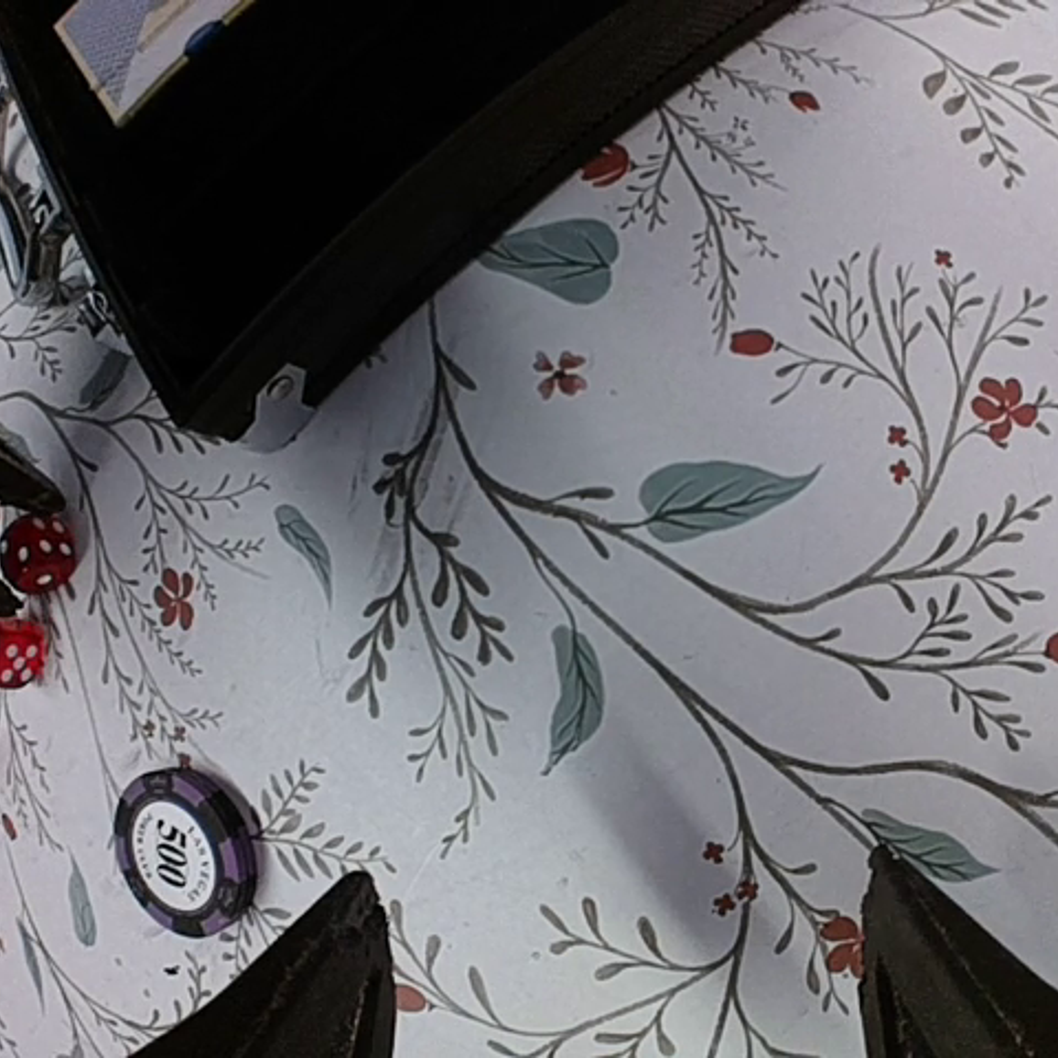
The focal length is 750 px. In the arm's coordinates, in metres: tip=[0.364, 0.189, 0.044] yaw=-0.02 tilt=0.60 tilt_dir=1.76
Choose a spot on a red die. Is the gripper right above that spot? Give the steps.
Red die: at (36, 545)
Going straight down, the gripper lands at: (654, 838)
Offset right in the image ~ -0.150 m
Offset up in the image ~ 0.058 m
Image right, in the arm's axes = (cos(yaw), sin(yaw)) = (cos(-0.02), sin(-0.02)) = (1.000, -0.020)
Image up, in the arm's axes = (-sin(yaw), cos(yaw)) = (0.020, 1.000)
Move = offset right * image right + offset up * image up = -0.150 * (1.000, -0.020) + 0.058 * (0.020, 1.000) = (-0.149, 0.061) m
Goal = tip + move = (0.364, 0.189) + (-0.149, 0.061) = (0.215, 0.250) m
Distance to move = sqrt((-0.149)**2 + 0.061**2) = 0.161 m
Lined up (within 0.02 m)? 0.161 >= 0.02, so no
